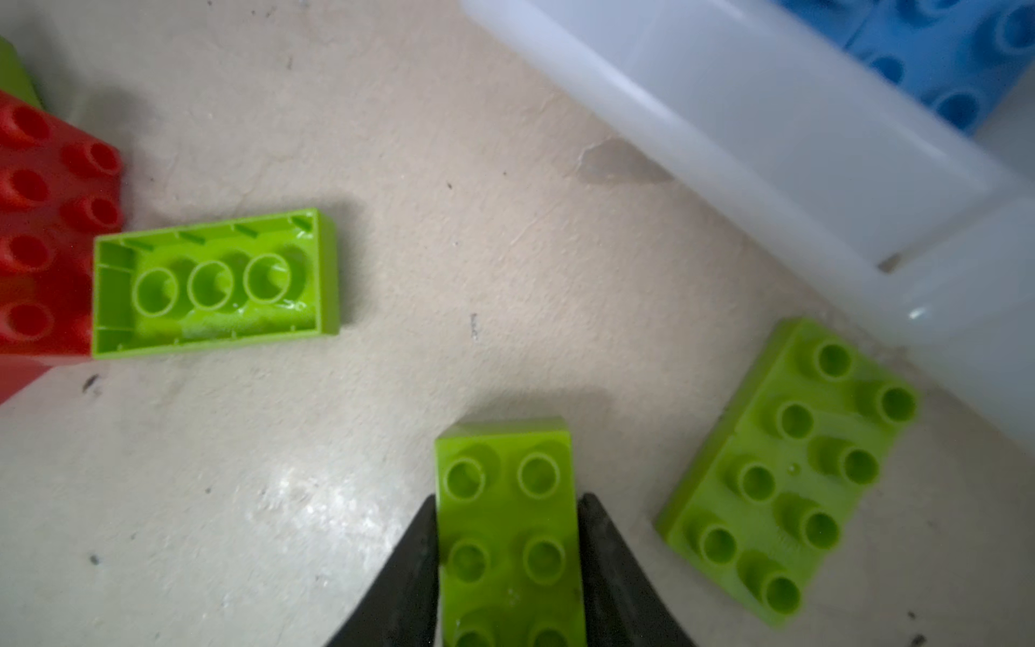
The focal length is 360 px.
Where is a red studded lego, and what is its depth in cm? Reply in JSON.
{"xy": [84, 163], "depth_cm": 10.6}
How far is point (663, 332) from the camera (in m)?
0.10
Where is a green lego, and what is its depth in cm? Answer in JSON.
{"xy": [781, 473], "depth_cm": 8.7}
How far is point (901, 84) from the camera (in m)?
0.08
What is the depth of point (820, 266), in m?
0.07
